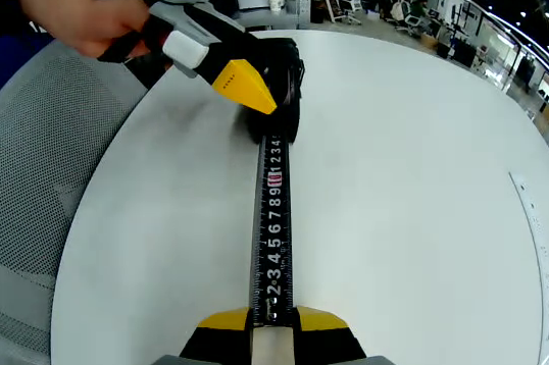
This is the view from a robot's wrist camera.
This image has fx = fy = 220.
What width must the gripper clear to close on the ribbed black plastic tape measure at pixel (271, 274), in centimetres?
2 centimetres

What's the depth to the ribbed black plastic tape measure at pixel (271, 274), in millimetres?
120 millimetres

